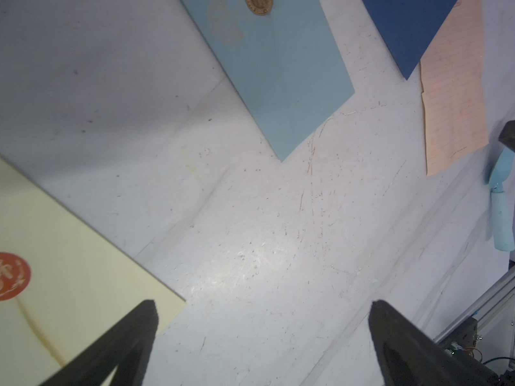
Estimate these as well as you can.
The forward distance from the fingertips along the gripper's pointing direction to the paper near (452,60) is 10.6 inches.
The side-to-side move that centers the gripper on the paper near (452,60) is 9.8 inches right.
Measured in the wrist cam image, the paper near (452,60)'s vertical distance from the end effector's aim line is 4.0 inches up.
